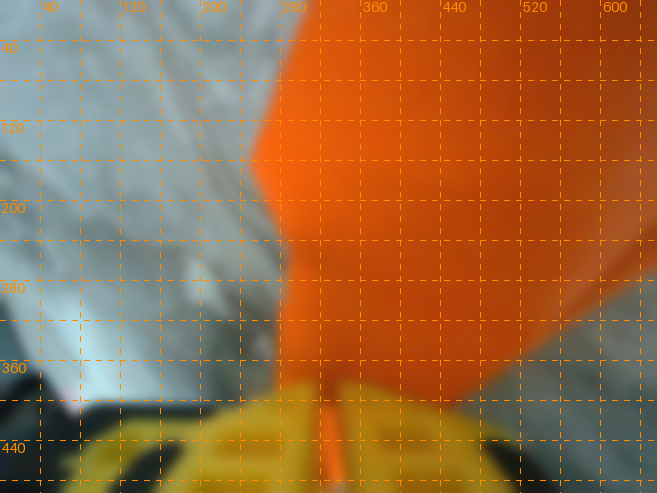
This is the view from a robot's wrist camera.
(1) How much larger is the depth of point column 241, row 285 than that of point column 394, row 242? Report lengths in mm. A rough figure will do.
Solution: 39 mm
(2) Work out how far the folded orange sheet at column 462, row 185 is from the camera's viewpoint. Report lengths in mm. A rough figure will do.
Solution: 57 mm
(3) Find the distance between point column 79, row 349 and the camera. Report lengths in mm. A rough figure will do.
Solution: 233 mm
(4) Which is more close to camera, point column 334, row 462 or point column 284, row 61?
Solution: point column 284, row 61
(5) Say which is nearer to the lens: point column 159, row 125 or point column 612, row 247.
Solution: point column 612, row 247
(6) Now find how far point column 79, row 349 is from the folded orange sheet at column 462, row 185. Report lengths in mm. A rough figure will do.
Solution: 252 mm
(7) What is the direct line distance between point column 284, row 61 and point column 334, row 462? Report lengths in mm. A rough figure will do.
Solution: 91 mm
